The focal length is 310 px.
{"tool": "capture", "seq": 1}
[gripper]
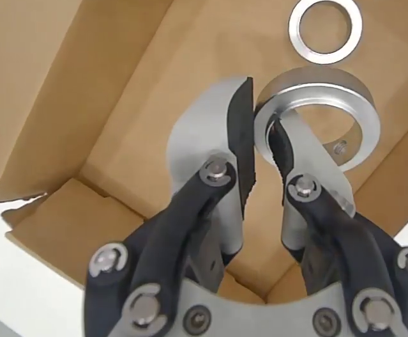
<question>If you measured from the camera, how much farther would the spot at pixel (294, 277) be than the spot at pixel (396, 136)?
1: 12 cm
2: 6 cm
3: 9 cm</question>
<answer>2: 6 cm</answer>
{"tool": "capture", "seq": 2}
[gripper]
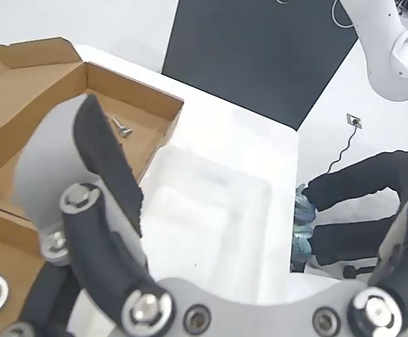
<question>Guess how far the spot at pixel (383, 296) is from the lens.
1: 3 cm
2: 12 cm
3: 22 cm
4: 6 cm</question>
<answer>4: 6 cm</answer>
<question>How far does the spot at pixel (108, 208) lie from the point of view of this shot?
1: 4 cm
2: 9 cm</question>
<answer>2: 9 cm</answer>
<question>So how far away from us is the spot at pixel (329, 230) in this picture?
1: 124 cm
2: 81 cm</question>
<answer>1: 124 cm</answer>
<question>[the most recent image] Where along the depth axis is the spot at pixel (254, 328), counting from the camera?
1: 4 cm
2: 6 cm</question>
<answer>2: 6 cm</answer>
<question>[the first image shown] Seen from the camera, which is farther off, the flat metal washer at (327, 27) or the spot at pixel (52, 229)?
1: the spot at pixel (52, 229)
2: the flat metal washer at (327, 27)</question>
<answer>1: the spot at pixel (52, 229)</answer>
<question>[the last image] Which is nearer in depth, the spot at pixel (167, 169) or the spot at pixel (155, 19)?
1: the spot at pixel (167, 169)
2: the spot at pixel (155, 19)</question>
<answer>1: the spot at pixel (167, 169)</answer>
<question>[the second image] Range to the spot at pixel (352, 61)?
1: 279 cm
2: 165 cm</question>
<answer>1: 279 cm</answer>
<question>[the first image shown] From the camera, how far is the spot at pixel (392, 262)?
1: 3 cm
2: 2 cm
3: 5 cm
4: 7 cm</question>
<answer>4: 7 cm</answer>
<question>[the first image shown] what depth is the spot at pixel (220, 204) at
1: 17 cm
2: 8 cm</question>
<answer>2: 8 cm</answer>
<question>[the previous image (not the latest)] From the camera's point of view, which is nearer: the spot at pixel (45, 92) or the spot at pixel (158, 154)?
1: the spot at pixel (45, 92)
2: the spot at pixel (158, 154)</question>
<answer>1: the spot at pixel (45, 92)</answer>
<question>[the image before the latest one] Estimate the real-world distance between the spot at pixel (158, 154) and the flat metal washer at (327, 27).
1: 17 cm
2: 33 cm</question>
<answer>1: 17 cm</answer>
